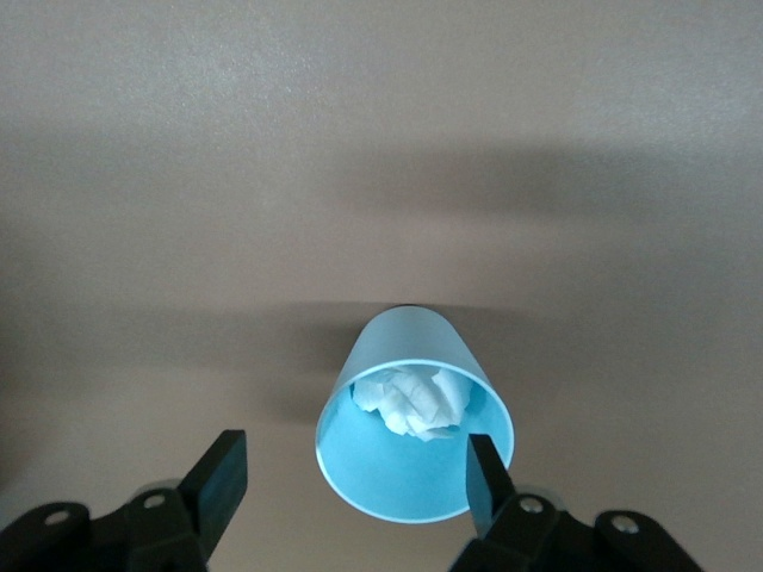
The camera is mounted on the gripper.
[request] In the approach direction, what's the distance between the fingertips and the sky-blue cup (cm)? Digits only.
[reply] 4.3
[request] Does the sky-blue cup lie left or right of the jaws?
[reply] right
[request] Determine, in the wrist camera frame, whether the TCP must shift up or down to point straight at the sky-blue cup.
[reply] down
